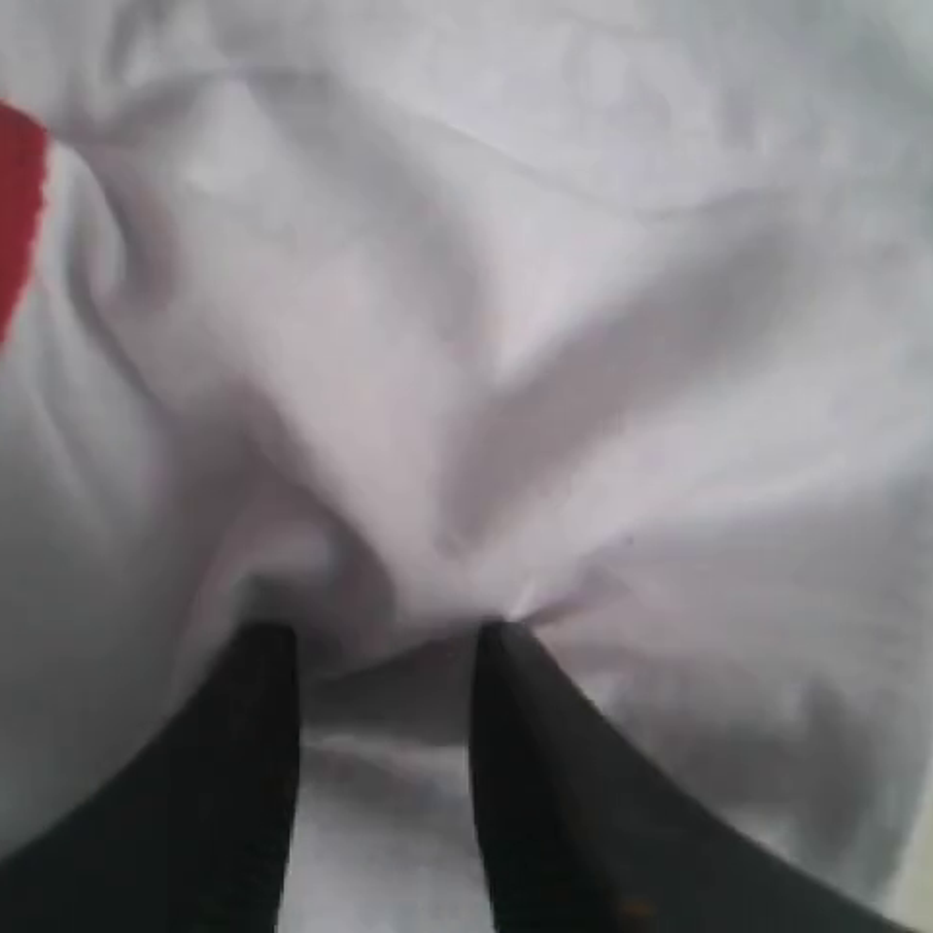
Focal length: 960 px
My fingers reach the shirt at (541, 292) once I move 2 cm to the right, 5 cm up and 2 cm forward.
